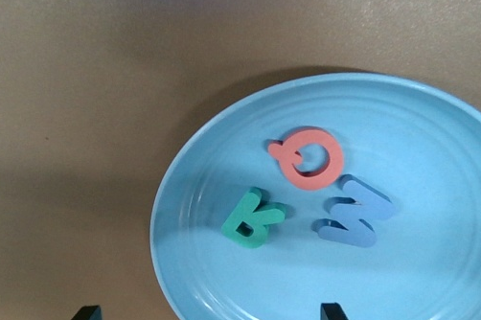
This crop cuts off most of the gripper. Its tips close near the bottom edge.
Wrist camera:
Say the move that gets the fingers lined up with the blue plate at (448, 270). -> right by 0.130 m, up by 0.001 m
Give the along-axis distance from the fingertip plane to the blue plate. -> roughly 0.041 m
